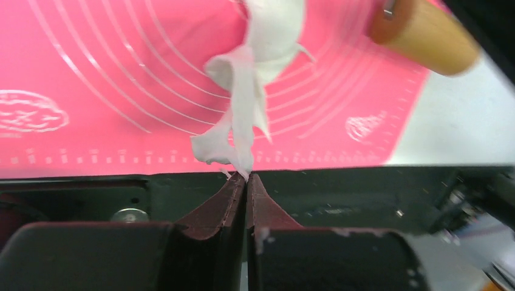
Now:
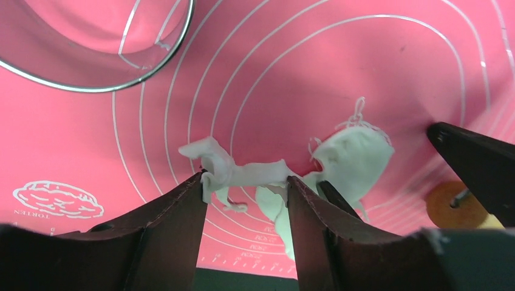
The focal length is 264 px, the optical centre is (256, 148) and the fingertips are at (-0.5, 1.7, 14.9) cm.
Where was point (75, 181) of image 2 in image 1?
[26, 85]
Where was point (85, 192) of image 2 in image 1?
[41, 97]
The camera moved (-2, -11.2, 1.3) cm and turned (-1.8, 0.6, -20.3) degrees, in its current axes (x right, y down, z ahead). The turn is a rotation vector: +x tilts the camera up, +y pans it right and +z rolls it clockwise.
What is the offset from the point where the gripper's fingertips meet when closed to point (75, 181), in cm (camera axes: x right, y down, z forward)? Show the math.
Match in image 1: (26, 85)
Lens distortion: small
With the camera's turn undone = (26, 85) rotated by (1.8, -0.6, 20.3) degrees = (57, -3)
Shift in y = -3 - 181 = -184 px
Pixels from centre = -3 - 148 = -151 px
Depth = (focal length × move down - pixels from centre × move ahead) / shift = (264 × (-11.2) - (-151) × 1.3) / (-184) = (-2956.8 - (-196.3)) / (-184) = -2760.5 / (-184) = 15.0 cm
Right of the camera = (x - centre x) × depth / focal length = (75 - 256) × 15.0 / 264 = -10.3 cm
Down from the camera = (y - centre y) × depth / focal length = (181 - 148) × 15.0 / 264 = 1.9 cm
From the fingertips = (right, down, depth) - fingertips = (-10.3, 1.9, 15.0) - (-0.5, 1.7, 14.9) = (-9.8, 0.2, 0.1) cm
Between the fingers? no
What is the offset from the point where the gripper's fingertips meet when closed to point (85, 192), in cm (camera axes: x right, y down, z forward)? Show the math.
Match in image 1: (41, 97)
Lens distortion: small
With the camera's turn undone = (41, 97) rotated by (1.8, -0.6, 20.3) degrees = (67, 15)
Shift in y = 15 - 192 = -177 px
Pixels from centre = 15 - 148 = -133 px
Depth = (focal length × move down - pixels from centre × move ahead) / shift = (264 × (-11.2) - (-133) × 1.3) / (-177) = (-2956.8 - (-172.9)) / (-177) = -2783.9 / (-177) = 15.7 cm
Right of the camera ≈ -10.3 cm
Down from the camera ≈ 2.7 cm
From the fingertips = (right, down, depth) - fingertips = (-10.3, 2.7, 15.7) - (-0.5, 1.7, 14.9) = (-9.8, 1.0, 0.8) cm
Between the fingers? no
